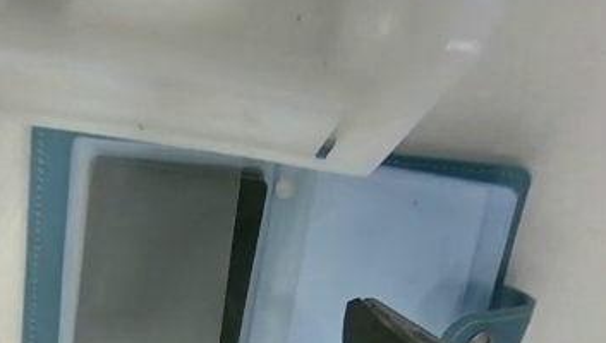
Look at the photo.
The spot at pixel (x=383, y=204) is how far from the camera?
It's about 23.7 cm away.
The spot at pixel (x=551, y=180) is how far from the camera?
It's about 25.9 cm away.
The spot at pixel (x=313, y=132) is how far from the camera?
It's about 19.8 cm away.
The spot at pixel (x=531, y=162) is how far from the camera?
It's about 25.6 cm away.
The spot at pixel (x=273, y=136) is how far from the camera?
It's about 19.8 cm away.
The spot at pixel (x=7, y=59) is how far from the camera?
It's about 16.5 cm away.
